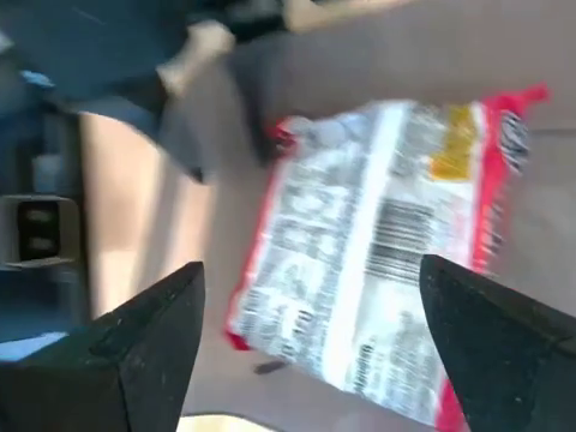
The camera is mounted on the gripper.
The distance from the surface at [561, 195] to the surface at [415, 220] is 2.9 in.
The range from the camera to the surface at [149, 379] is 2.7 in.
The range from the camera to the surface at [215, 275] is 9.2 in.
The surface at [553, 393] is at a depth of 2.5 in.
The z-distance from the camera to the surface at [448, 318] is 3.6 in.
